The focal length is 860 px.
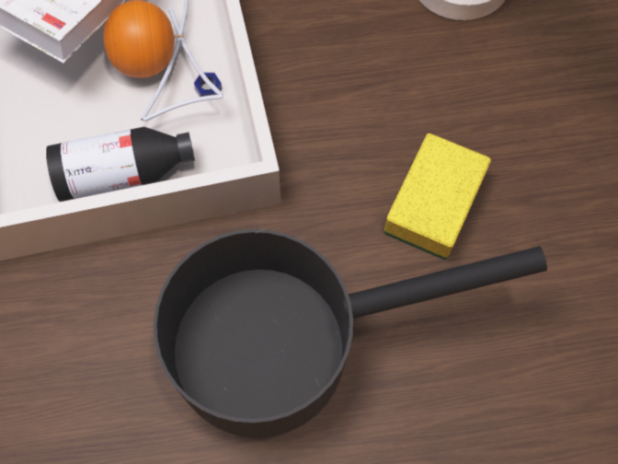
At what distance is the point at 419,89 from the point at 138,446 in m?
0.467

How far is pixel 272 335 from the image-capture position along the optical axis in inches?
32.30

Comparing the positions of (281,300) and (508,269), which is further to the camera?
(281,300)

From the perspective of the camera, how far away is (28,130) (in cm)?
90.5

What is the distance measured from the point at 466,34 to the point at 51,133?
0.463 metres

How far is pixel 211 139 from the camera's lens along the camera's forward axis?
0.901m

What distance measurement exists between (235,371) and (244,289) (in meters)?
0.081

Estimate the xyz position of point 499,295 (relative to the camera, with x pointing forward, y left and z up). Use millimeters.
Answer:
(841, -185, -62)

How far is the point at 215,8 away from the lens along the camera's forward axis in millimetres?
964

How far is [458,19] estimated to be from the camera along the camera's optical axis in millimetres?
957

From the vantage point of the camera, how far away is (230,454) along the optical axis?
78.2 cm

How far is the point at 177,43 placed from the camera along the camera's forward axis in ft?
3.012

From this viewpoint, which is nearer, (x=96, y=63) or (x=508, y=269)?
(x=508, y=269)

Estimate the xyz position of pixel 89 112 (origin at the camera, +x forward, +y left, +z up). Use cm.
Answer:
(91.3, 23.4, 12.7)

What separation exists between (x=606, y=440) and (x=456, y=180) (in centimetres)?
27.5

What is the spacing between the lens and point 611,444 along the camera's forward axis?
78.8 cm

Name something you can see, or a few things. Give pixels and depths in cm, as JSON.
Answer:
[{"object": "nut", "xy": [201, 82], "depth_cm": 91.9}, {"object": "bottle", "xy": [114, 161], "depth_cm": 83.0}, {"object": "pot", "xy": [280, 325], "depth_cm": 82.4}]
